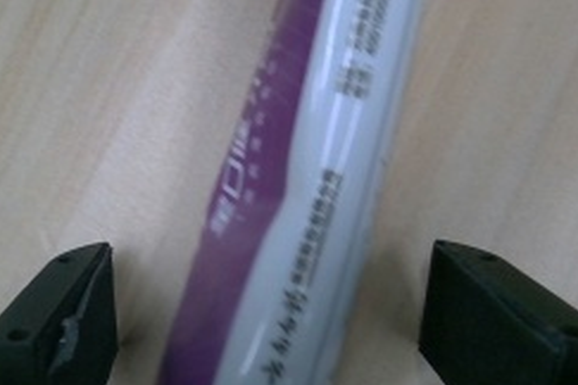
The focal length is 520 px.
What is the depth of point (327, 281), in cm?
7.9
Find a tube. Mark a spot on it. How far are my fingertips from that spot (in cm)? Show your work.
Where the fingertips would meet: pixel (265, 279), depth ≈ 11.4 cm
Tube: pixel (289, 255), depth ≈ 7.9 cm
Ahead = object depth − fingertip depth = 7.9 − 11.4 = -3.5 cm
Right of the fingertips ≈ 0.1 cm
Down from the fingertips ≈ -0.6 cm
Total distance = √(ahead² + right² + down²) = √((-3.5)² + 0.1² + (-0.6)²) = 3.6 cm
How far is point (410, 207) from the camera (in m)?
0.11
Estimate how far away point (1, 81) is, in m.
0.12
